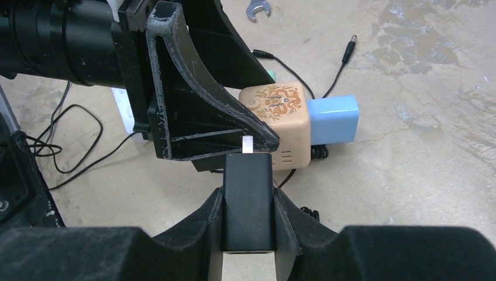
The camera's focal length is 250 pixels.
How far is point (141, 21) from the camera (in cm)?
11.5
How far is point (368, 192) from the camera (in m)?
0.234
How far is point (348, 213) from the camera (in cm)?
23.2
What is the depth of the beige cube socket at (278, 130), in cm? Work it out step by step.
Physical size ≈ 7.3 cm
Opposite edges: (269, 84), (287, 168)
Size in pixels = √((287 − 269)² + (168 − 84)²) = 86 px
Distance from the camera = focal length × physical size ÷ size in pixels = 250 × 7.3 ÷ 86 = 21.2 cm
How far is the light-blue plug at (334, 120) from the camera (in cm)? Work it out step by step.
Physical size ≈ 4.0 cm
Opposite edges: (332, 97), (336, 143)
Size in pixels = √((336 − 332)² + (143 − 97)²) = 46 px
Distance from the camera = focal length × physical size ÷ size in pixels = 250 × 4.0 ÷ 46 = 21.7 cm
